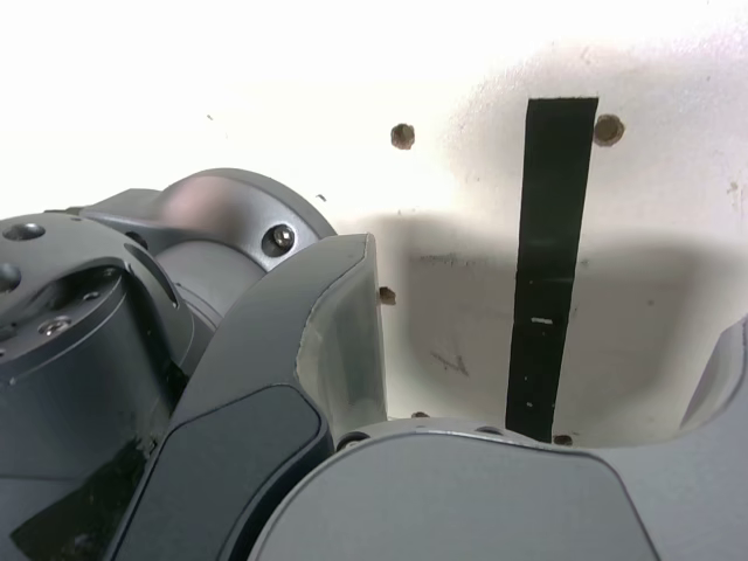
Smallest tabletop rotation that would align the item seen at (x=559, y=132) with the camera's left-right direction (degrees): 85 deg
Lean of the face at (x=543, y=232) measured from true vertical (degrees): 90 deg
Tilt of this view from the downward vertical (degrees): 35 deg
